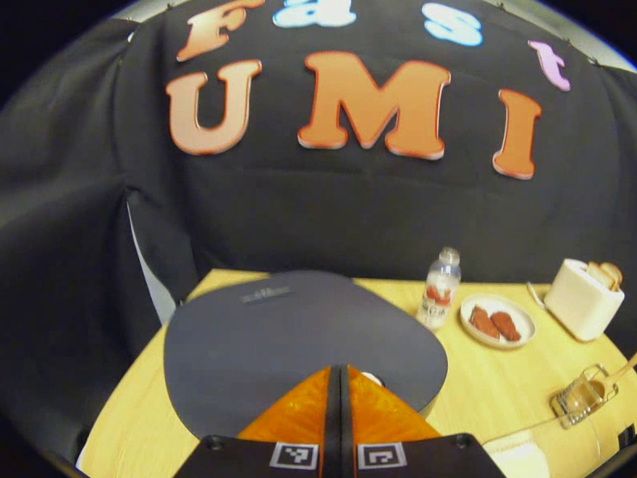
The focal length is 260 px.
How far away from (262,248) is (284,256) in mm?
71

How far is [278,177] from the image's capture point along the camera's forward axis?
2.083 ft

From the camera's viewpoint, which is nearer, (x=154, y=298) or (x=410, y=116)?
(x=410, y=116)

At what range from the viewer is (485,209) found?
24.15 inches

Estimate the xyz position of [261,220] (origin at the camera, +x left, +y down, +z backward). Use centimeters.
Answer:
(15.6, -5.9, -69.5)

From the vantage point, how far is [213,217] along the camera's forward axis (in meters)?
0.716

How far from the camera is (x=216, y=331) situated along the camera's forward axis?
0.622 feet

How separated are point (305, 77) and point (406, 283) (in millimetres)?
672

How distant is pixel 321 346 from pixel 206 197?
65.0 centimetres

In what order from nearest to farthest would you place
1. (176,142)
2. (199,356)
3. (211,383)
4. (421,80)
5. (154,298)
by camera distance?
(211,383), (199,356), (421,80), (176,142), (154,298)

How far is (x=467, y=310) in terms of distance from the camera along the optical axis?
1.689 feet

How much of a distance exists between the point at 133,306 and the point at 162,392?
604mm

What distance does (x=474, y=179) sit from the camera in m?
0.583

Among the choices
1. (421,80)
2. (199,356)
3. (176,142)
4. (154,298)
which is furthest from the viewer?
(154,298)

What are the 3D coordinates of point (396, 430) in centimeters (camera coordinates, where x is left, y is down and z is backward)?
(-2.9, 8.3, -7.0)

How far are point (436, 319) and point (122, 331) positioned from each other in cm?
96.8

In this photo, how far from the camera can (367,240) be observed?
0.686 metres

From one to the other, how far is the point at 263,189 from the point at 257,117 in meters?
0.216

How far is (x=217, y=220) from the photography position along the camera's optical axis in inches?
28.27

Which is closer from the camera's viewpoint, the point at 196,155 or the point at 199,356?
the point at 199,356

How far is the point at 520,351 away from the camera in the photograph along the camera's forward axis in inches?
14.41

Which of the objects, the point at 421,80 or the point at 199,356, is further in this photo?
the point at 421,80

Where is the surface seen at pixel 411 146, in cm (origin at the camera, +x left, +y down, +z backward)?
(-22.2, -26.1, -56.7)
